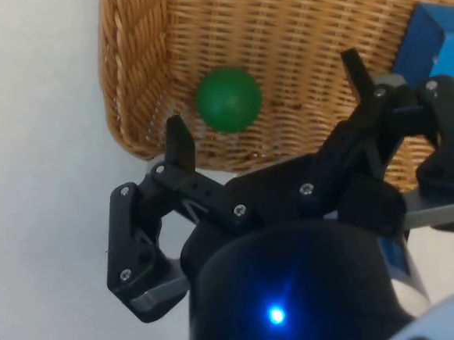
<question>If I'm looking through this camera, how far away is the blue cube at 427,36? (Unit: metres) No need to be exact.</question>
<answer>Roughly 0.27m from the viewpoint.</answer>
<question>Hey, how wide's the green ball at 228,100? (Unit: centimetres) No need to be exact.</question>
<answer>4cm or so.</answer>
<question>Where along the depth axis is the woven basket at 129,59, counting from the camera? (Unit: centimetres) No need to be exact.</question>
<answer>It's about 28cm away.</answer>
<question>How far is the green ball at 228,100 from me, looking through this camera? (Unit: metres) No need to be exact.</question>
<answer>0.31m.</answer>
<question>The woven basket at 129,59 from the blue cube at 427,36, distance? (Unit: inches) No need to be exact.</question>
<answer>roughly 7in</answer>
